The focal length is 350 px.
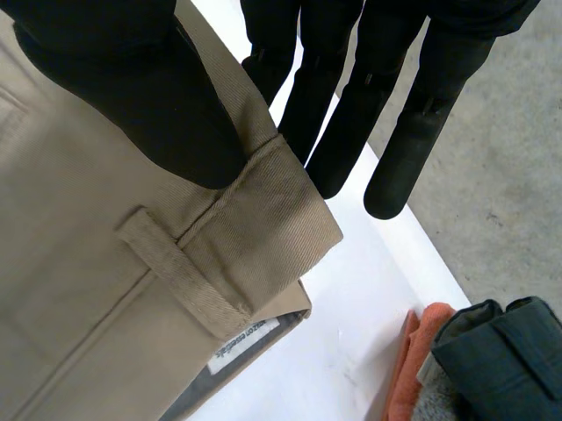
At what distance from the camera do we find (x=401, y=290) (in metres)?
0.453

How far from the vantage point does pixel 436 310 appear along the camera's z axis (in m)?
0.387

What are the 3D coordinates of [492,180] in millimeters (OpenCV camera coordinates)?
(342, -44, 548)

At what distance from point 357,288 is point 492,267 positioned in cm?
33.4

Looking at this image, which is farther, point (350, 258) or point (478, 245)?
point (478, 245)

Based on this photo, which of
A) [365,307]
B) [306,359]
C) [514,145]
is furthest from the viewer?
[514,145]

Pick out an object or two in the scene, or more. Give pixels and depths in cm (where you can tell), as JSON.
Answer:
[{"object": "white label", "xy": [246, 341]}, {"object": "orange cloth", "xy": [411, 368], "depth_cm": 31.7}, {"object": "shorts", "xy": [78, 263]}, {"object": "table", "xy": [350, 297], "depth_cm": 36.9}, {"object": "dark grey cloth", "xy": [496, 350], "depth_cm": 22.7}]

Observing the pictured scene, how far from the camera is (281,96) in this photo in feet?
1.588

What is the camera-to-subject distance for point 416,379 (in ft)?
0.987

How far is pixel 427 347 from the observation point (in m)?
0.336

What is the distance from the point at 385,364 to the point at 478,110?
0.414m

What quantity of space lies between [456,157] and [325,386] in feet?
1.462

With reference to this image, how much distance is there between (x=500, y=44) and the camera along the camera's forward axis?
49.9cm

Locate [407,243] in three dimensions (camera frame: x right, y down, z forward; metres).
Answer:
(0.203, 0.056, 0.542)

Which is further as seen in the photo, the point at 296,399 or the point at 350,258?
the point at 350,258

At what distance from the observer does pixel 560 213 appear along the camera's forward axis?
509 mm

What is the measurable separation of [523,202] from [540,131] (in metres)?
0.108

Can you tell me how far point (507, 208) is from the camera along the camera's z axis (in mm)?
546
